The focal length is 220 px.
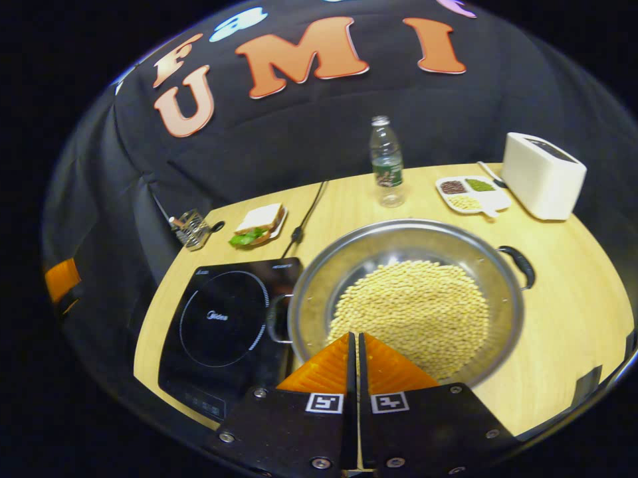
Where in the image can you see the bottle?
(386, 162)

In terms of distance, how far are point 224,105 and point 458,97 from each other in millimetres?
728

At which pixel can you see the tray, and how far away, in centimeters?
(472,192), 38.4 centimeters

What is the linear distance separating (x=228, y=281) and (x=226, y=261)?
155mm

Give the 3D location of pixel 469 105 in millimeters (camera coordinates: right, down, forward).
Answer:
(420, -467, 386)

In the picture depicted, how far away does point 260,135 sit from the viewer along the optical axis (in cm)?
60.5

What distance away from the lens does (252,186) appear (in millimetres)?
776

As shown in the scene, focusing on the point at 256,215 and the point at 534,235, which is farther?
the point at 256,215

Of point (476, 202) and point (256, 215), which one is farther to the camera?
point (256, 215)

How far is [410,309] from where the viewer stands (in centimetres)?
25.5

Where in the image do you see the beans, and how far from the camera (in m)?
(415, 311), 0.250 m

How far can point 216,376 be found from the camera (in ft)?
0.66

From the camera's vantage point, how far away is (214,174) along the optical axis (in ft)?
2.48

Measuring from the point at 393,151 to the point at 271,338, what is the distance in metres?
0.41

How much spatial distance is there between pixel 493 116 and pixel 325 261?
710 millimetres

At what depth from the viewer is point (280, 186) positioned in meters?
0.76

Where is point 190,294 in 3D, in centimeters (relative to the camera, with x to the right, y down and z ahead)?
(-26.0, 11.9, 35.2)

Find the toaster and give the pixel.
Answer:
(541, 173)

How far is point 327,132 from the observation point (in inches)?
22.53

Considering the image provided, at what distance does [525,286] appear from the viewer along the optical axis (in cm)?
19.7

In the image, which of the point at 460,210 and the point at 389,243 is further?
the point at 460,210

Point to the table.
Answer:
(577, 311)

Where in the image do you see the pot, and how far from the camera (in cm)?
(405, 242), 30.1 cm
